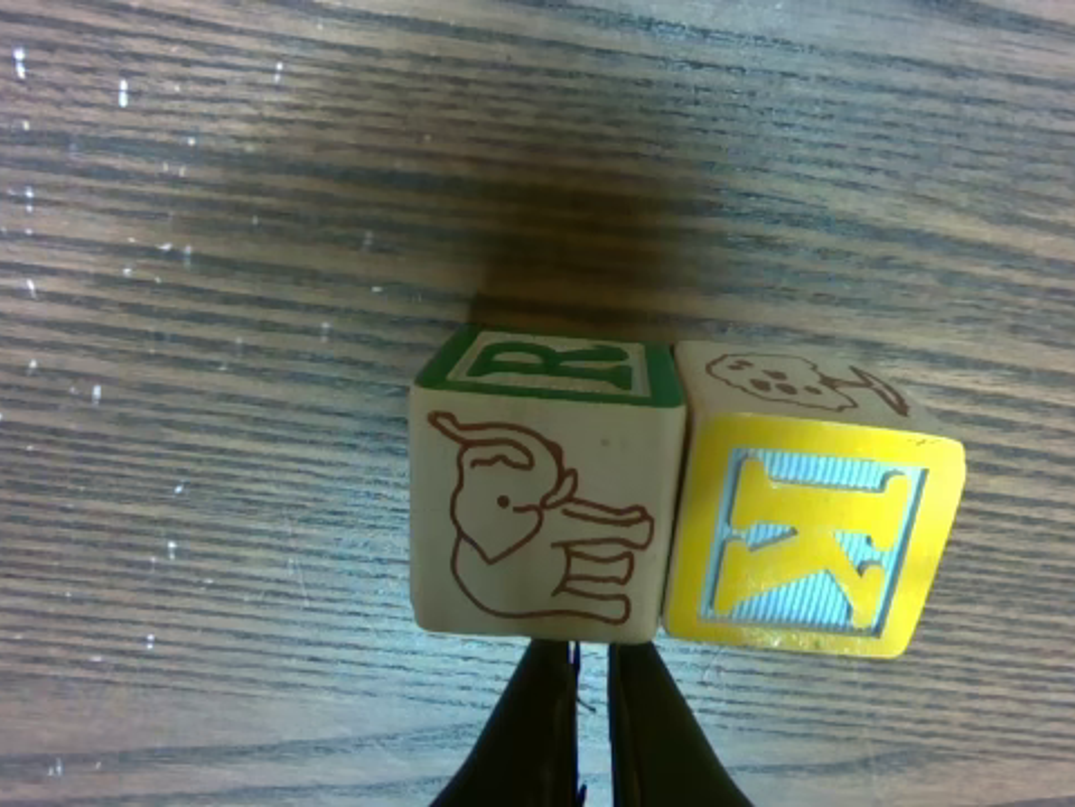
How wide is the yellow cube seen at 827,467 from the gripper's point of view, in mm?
31 mm.
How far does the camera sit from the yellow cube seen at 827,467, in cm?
8.0 cm.
